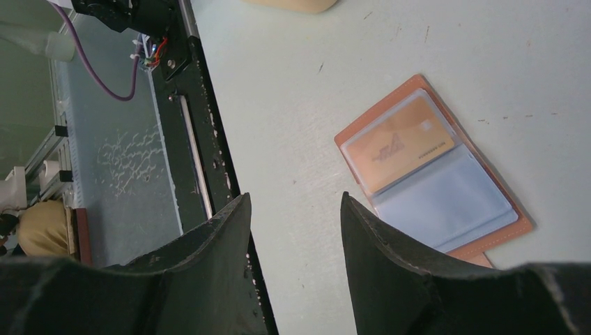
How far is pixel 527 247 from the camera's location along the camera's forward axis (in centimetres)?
22.8

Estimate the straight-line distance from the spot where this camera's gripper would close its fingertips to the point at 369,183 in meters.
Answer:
0.157

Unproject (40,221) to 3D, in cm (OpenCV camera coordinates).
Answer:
(-62.5, 13.1, 72.1)

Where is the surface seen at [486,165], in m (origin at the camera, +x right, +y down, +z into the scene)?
(0.151, -0.002, 0.240)

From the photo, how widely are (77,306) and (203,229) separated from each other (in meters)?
0.062

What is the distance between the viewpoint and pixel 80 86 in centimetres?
72.4

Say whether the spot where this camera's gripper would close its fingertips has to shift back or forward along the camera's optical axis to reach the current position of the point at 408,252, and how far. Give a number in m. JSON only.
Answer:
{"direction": "back", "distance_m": 0.068}

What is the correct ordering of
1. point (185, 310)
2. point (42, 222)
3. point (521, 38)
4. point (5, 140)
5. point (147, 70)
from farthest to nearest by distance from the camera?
point (5, 140) > point (42, 222) > point (147, 70) > point (521, 38) > point (185, 310)

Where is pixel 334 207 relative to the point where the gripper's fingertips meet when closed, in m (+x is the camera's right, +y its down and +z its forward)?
(0.040, 0.026, 0.173)

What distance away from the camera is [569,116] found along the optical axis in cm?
21.7

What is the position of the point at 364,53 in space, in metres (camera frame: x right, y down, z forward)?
(0.069, -0.119, 0.311)

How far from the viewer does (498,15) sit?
0.245m

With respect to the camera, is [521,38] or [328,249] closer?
[521,38]

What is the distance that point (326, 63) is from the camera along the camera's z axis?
13.25 inches

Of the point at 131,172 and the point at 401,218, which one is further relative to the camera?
the point at 131,172

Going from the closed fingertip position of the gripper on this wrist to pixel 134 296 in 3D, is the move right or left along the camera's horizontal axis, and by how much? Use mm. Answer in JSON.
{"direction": "left", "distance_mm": 24}

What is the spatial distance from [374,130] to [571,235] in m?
0.167

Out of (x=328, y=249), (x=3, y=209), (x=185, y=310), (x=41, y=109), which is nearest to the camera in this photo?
(x=185, y=310)

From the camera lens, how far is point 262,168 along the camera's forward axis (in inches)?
15.11

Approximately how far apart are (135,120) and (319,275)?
45.3cm

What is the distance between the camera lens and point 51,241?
2.382ft

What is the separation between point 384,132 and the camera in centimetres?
28.4

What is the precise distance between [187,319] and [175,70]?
1.621 ft

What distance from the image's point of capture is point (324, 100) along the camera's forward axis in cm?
33.6

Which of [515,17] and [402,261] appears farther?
[515,17]

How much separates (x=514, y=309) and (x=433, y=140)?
244 millimetres

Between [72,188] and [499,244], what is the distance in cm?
85.2
